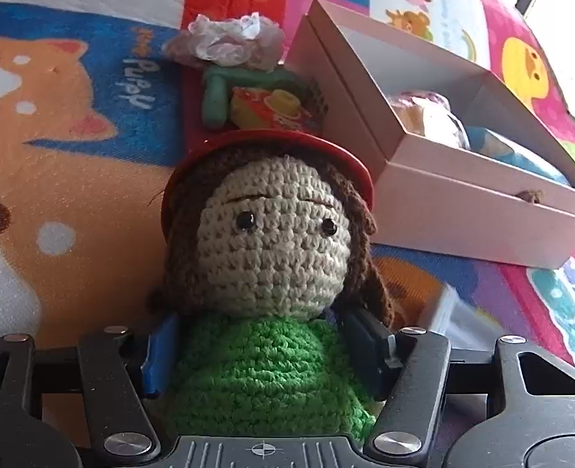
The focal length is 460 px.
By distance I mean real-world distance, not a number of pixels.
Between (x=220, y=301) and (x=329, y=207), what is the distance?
0.041 meters

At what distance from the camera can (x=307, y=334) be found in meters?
0.119

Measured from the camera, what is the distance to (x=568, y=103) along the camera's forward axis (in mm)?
620

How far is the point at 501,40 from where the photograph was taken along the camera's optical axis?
1.825 feet

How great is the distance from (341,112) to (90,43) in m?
0.189

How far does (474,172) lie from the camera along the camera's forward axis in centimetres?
21.9

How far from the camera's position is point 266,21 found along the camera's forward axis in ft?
0.980

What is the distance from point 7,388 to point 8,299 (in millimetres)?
88

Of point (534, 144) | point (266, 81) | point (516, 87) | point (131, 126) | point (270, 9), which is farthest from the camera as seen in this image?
point (516, 87)

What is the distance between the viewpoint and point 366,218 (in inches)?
5.50

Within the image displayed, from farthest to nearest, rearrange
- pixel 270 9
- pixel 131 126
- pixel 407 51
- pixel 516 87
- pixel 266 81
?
pixel 516 87 → pixel 270 9 → pixel 407 51 → pixel 266 81 → pixel 131 126

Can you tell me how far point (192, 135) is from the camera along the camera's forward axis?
10.07 inches

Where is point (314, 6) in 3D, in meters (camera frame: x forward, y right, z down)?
(0.322, 0.023, -0.175)

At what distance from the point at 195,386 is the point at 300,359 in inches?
1.05

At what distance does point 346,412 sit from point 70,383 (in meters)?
0.066

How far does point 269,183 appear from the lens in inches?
5.08

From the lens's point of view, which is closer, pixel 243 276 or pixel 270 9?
pixel 243 276

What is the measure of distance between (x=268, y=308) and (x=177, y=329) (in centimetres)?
2.5

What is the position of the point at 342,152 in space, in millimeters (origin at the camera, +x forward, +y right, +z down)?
(138, 17, -25)

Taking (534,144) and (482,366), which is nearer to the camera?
(482,366)

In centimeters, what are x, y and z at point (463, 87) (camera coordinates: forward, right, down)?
(39.3, 16.7, -13.5)

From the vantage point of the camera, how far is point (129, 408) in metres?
0.071

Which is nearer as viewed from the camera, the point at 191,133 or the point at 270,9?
the point at 191,133
